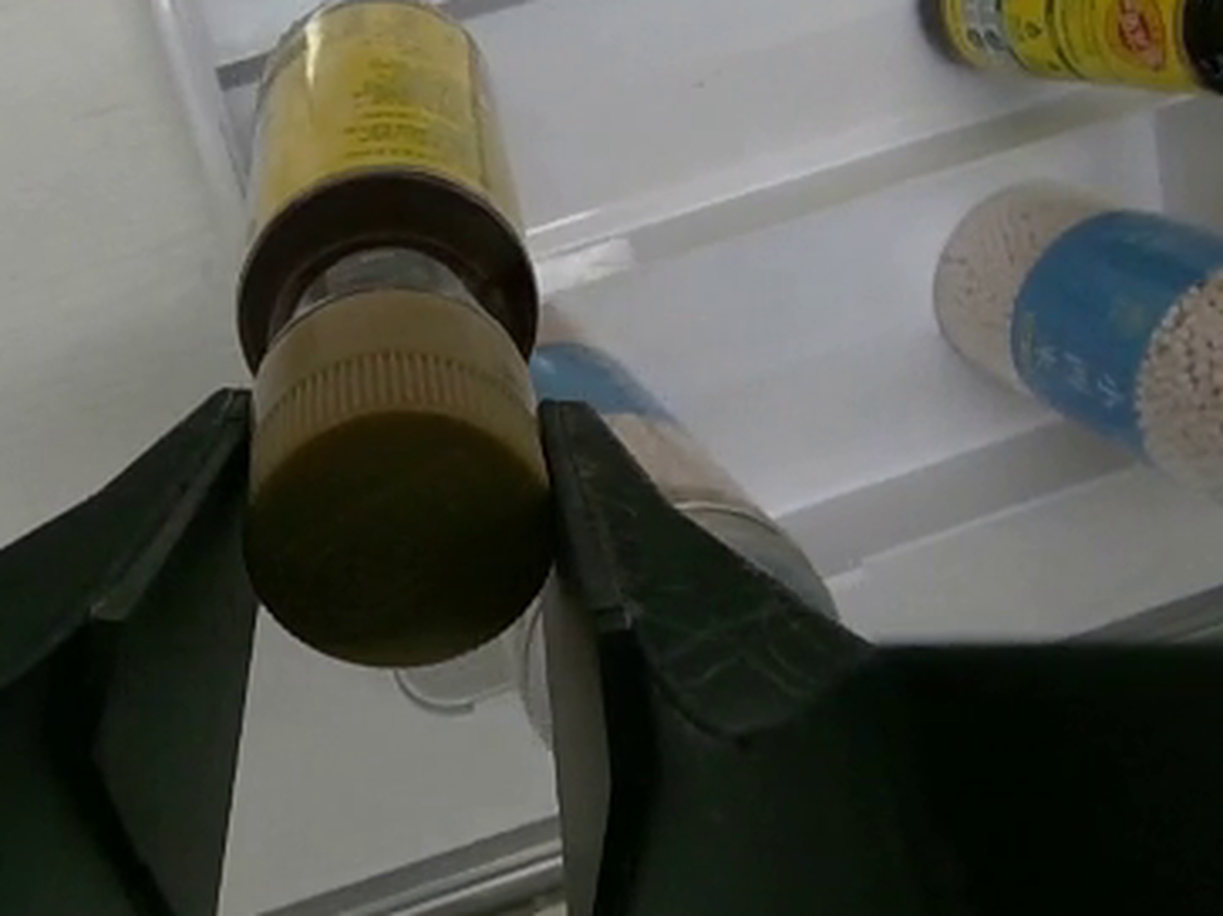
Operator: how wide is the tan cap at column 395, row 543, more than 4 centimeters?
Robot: No
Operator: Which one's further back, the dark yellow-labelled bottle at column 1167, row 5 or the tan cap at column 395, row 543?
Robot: The dark yellow-labelled bottle
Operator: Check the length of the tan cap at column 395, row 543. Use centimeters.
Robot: 3.5 centimeters
